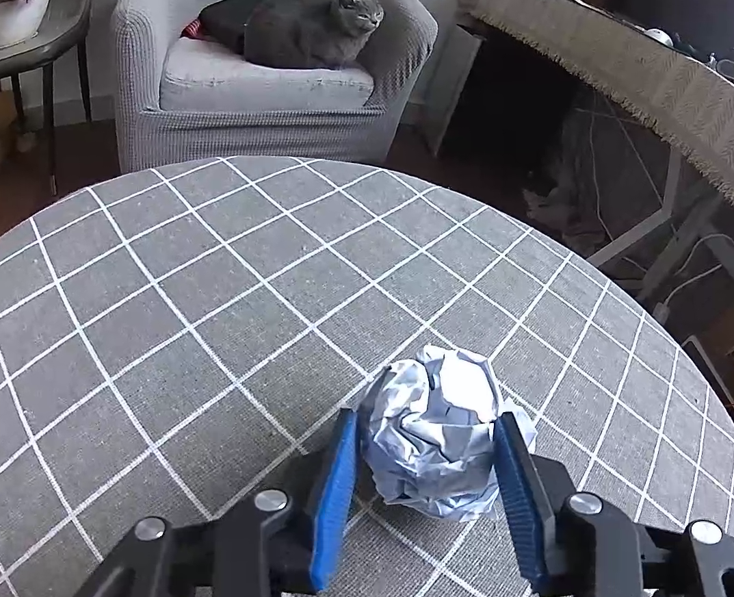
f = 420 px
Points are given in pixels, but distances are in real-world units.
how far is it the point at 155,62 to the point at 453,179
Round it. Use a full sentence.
The estimated distance from the point at 453,179 to the point at 155,62 is 100 centimeters.
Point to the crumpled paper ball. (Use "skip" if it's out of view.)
440,434
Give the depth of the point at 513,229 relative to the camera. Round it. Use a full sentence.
The range from the camera to the point at 513,229 is 26 centimeters.
